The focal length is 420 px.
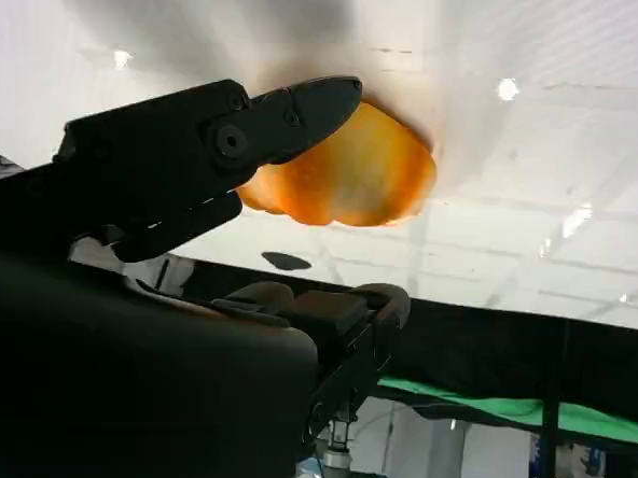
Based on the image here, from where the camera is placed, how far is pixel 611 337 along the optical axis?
2.392 feet

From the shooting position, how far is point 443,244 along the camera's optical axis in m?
0.317

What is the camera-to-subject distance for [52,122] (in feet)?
0.900

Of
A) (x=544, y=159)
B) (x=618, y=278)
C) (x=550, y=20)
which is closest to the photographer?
(x=550, y=20)

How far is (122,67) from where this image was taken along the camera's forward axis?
0.194 m

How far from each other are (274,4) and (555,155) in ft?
0.421

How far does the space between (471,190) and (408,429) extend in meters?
2.236

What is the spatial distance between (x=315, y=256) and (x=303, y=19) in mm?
325

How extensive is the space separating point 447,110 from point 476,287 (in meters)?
0.286

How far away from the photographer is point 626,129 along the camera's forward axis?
0.151 meters

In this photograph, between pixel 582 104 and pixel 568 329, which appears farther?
pixel 568 329

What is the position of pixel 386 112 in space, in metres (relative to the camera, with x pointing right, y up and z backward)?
(0.028, 0.053, -0.177)

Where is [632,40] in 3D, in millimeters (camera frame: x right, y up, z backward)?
(88, 56, -116)

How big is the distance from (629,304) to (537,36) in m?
0.321

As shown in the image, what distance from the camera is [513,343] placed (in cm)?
75.1

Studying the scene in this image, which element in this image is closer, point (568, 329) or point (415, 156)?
point (415, 156)

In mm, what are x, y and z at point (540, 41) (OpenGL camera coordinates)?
(66, 59, -123)

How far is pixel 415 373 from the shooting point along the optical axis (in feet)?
2.539

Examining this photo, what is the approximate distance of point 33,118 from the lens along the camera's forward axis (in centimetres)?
27.5

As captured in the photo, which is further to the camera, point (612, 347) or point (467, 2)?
point (612, 347)

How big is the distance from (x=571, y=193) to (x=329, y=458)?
1081 mm

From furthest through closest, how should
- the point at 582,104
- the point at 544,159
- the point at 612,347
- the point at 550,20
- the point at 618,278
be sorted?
the point at 612,347 → the point at 618,278 → the point at 544,159 → the point at 582,104 → the point at 550,20

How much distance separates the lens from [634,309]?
358mm
